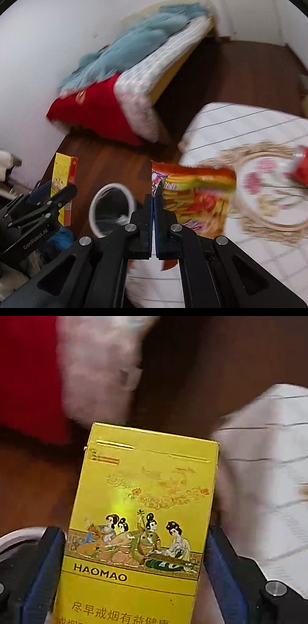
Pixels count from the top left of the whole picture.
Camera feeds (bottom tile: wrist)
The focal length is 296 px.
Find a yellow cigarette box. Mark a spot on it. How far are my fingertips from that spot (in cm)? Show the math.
Where the fingertips would meet: pixel (133, 530), depth ≈ 13.1 cm
Yellow cigarette box: pixel (136, 551), depth ≈ 11.6 cm
Forward = object depth - fingertip depth = 11.6 - 13.1 = -1.5 cm
Right of the fingertips ≈ 0.1 cm
Down from the fingertips ≈ 0.5 cm
Straight-line distance = √(forward² + right² + down²) = √((-1.5)² + 0.1² + 0.5²) = 1.6 cm
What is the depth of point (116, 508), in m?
0.12
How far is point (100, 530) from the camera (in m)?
0.12
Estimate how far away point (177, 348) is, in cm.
123.2
